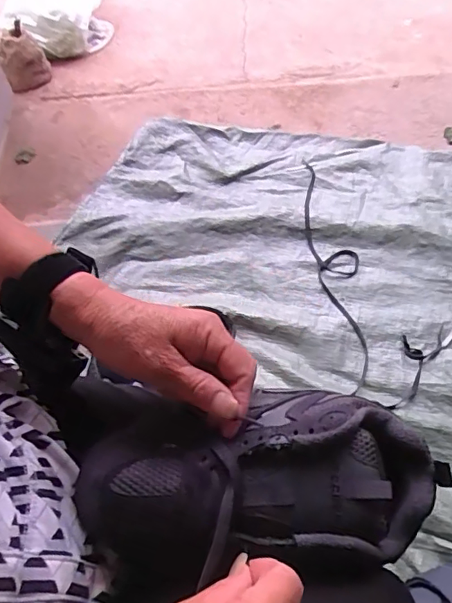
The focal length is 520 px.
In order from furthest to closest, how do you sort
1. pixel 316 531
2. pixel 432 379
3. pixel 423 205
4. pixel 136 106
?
1. pixel 136 106
2. pixel 423 205
3. pixel 432 379
4. pixel 316 531

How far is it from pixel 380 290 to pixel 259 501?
24.06 inches

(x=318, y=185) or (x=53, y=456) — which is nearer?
(x=53, y=456)

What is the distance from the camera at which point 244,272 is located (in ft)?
2.919

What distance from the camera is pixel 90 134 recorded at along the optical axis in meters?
1.113

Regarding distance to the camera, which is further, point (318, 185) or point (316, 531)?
point (318, 185)

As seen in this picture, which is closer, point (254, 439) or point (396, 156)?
point (254, 439)

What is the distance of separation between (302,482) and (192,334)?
0.119m

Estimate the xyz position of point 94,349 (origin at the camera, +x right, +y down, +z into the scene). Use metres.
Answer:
(-0.088, 0.033, 0.359)

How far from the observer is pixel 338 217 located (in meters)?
0.935

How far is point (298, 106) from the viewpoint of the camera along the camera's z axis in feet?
3.735

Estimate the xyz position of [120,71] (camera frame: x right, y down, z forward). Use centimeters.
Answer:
(-24.8, -54.9, 127.4)

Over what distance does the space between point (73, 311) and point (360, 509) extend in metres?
0.223

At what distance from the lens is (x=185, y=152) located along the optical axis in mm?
1039

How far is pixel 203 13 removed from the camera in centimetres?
138.6

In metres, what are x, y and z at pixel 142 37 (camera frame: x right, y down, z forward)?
(-0.207, -0.664, 1.336)

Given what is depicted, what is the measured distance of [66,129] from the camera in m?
1.129

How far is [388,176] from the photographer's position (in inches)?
39.61

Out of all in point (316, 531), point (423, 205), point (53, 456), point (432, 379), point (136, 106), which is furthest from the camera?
point (136, 106)

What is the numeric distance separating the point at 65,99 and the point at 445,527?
3.665 feet

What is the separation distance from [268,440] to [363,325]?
0.544 m

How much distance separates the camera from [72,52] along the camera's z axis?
50.21 inches

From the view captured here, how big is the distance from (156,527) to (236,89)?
106.8 centimetres
